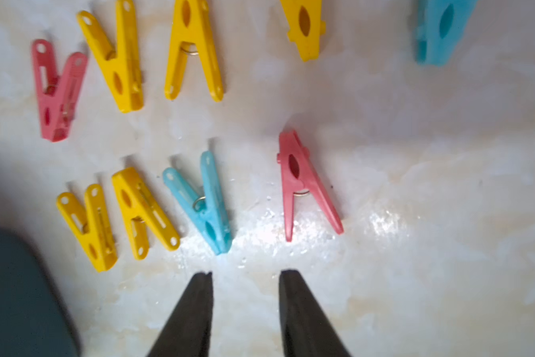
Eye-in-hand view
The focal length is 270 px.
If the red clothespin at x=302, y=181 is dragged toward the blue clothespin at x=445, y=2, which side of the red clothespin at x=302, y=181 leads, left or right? Right
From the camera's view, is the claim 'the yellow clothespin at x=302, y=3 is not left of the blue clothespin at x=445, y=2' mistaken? Yes
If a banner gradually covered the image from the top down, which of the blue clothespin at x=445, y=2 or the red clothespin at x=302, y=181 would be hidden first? The blue clothespin
